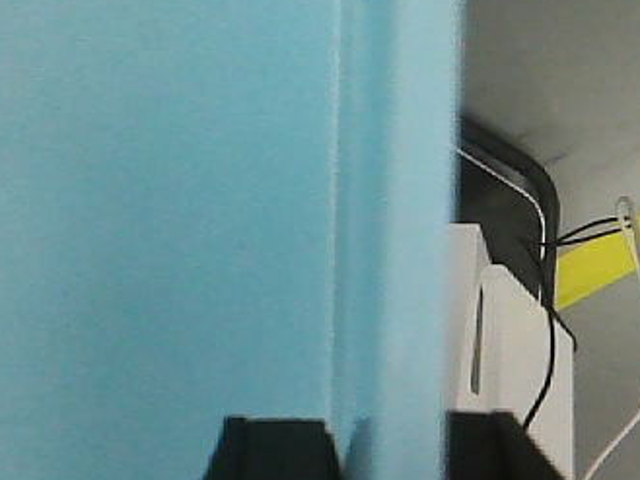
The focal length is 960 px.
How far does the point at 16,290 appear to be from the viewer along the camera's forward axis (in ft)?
0.572

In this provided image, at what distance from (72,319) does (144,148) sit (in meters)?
0.034

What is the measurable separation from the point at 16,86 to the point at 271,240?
0.054 meters

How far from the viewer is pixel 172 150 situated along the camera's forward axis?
0.563ft

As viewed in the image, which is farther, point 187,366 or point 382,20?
point 187,366

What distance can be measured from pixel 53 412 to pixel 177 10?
0.077 metres

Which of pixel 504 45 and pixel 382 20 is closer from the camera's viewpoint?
pixel 382 20

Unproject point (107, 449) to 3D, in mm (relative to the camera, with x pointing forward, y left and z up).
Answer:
(187, 40, -40)

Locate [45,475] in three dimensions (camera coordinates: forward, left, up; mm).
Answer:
(184, 51, -44)

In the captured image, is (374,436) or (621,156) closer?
(374,436)

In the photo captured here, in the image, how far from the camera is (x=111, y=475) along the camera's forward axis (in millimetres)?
189

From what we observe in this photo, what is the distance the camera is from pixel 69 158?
6.69 inches

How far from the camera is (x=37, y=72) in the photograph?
168 millimetres

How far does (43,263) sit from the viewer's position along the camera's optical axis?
17.3cm

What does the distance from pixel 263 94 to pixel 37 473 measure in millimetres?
82

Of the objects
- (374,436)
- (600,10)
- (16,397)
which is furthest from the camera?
(600,10)

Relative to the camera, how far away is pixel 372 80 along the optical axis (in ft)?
0.404

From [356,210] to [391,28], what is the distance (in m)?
0.057

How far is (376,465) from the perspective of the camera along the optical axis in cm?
9.5

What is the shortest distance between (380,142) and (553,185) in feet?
3.038

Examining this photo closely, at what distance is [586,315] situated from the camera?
3.301 feet

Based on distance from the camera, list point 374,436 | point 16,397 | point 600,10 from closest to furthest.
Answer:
point 374,436, point 16,397, point 600,10

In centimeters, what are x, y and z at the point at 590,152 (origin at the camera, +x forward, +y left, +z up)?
(98.1, -27.8, 9.0)
